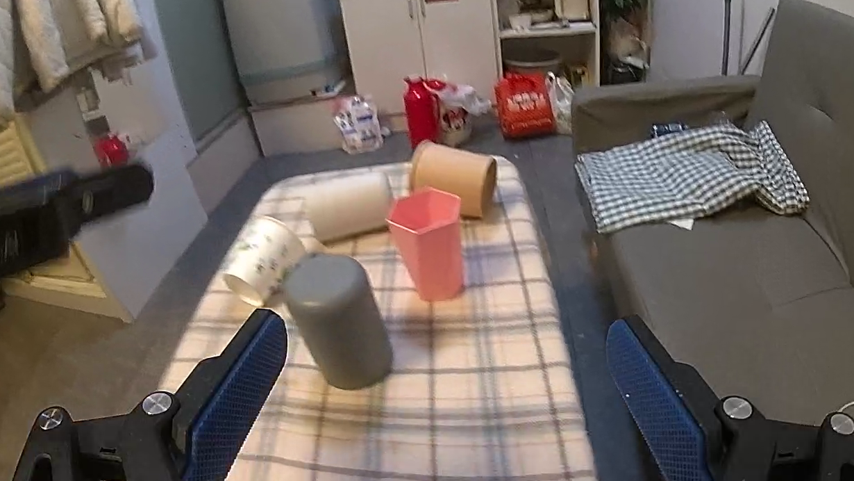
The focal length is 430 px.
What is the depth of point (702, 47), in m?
1.399
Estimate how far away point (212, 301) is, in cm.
44.1
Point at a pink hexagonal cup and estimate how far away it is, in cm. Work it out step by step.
Pixel: (434, 274)
Opposite edges: (423, 189), (427, 302)
Size in the image = √((427 - 423)² + (302 - 189)²) = 113 px
True size ≈ 11.0 cm
Distance from the camera = focal length × true size / size in the image = 430 × 11.0 / 113 = 41.9 cm
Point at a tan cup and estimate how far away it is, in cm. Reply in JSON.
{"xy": [462, 173], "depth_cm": 49.4}
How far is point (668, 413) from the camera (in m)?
0.074
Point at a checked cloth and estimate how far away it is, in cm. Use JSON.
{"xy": [693, 173], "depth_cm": 82.6}
